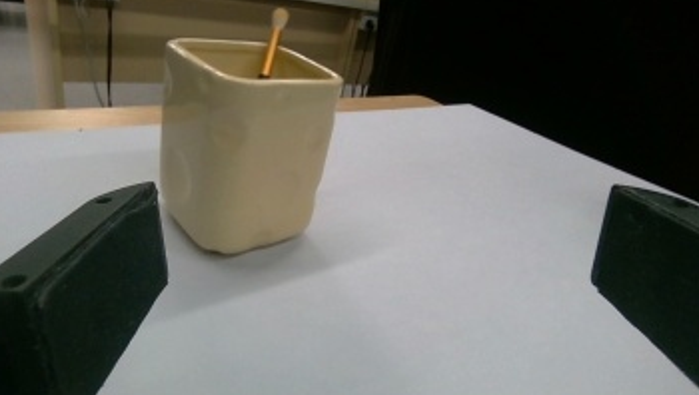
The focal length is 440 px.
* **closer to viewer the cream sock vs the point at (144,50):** no cream sock in view
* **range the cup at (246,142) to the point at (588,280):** 27.8 cm
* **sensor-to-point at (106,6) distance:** 132.3 cm
